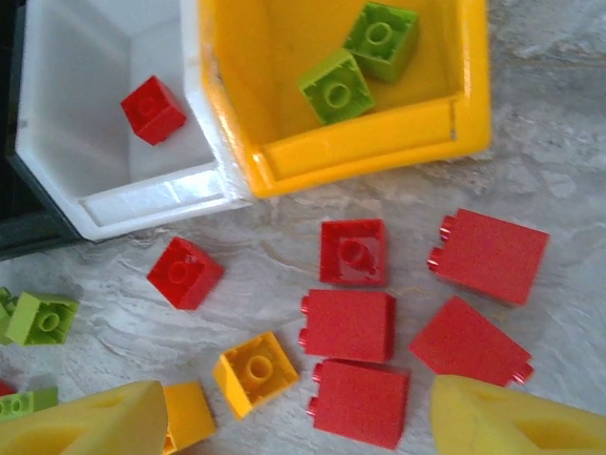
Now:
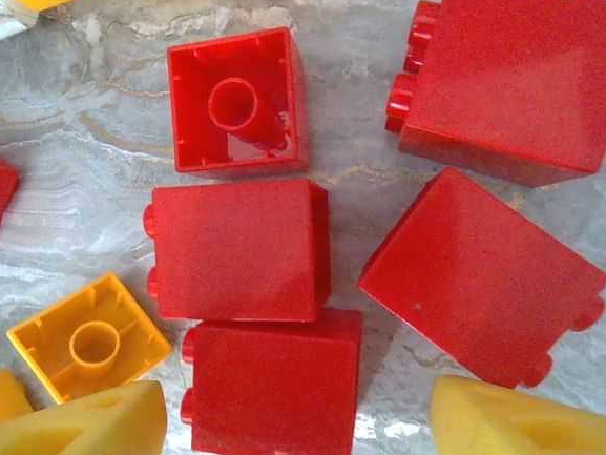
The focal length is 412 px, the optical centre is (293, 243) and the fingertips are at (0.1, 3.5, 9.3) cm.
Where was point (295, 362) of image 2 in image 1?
[371, 384]
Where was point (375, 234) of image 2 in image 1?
[421, 325]
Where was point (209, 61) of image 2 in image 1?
[340, 229]
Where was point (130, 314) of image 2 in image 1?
[277, 355]
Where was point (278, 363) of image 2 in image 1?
[362, 384]
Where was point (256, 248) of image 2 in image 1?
[356, 324]
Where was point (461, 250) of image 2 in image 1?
[459, 336]
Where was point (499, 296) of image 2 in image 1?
[477, 360]
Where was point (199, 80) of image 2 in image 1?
[334, 238]
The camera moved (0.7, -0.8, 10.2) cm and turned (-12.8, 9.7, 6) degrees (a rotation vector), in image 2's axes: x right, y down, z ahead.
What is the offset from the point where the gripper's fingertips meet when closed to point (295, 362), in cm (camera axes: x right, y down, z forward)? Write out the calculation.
In image 1: (371, 384)
Lens distortion: small
Corrected for the turn = (371, 384) rotated by (12.8, -9.7, -6) degrees = (307, 281)
Shift in y = 281 - 362 = -81 px
Pixels from centre = 281 - 243 = 38 px
Depth = (focal length * move down - pixels from centre * move ahead) / shift = (412 * (-0.8) - 38 * 10.2) / (-81) = (-329.6 - 387.6) / (-81) = -717.2 / (-81) = 8.9 cm
Right of the camera = (x - centre x) * depth / focal length = (295 - 293) * 8.9 / 412 = 0.0 cm
Down from the camera = (y - centre y) * depth / focal length = (362 - 243) * 8.9 / 412 = 2.6 cm
From the fingertips = (right, down, depth) - fingertips = (0.0, 2.6, 8.9) - (0.1, 3.5, 9.3) = (-0.1, -0.9, -0.4) cm
Between the fingers? maybe
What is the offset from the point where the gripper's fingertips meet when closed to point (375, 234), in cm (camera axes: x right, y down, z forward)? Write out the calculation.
In image 1: (421, 325)
Lens distortion: small
Corrected for the turn = (421, 325) rotated by (12.8, -9.7, -6) degrees = (349, 221)
Shift in x = 349 - 375 = -26 px
Pixels from centre = 349 - 293 = 56 px
Depth = (focal length * move right - pixels from centre * move ahead) / shift = (412 * 0.7 - 56 * 10.2) / (-26) = (288.4 - 571.2) / (-26) = -282.8 / (-26) = 10.9 cm
Right of the camera = (x - centre x) * depth / focal length = (375 - 293) * 10.9 / 412 = 2.2 cm
Down from the camera = (y - centre y) * depth / focal length = (234 - 243) * 10.9 / 412 = -0.2 cm
From the fingertips = (right, down, depth) - fingertips = (2.2, -0.2, 10.9) - (0.1, 3.5, 9.3) = (2.1, -3.7, 1.6) cm
Between the fingers? no
